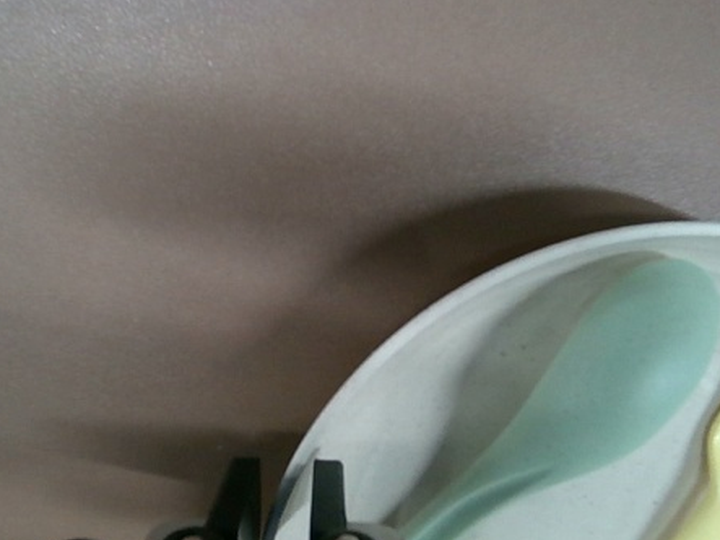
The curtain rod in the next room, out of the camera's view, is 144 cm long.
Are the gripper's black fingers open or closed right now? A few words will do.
Slightly open
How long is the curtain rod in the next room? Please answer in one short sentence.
The curtain rod is 144 cm long.
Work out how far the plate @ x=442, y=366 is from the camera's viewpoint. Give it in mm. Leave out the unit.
162
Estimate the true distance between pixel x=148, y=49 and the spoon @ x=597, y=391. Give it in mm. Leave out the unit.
134
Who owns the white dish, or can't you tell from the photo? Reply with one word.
Unknown
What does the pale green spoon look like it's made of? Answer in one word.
Plastic
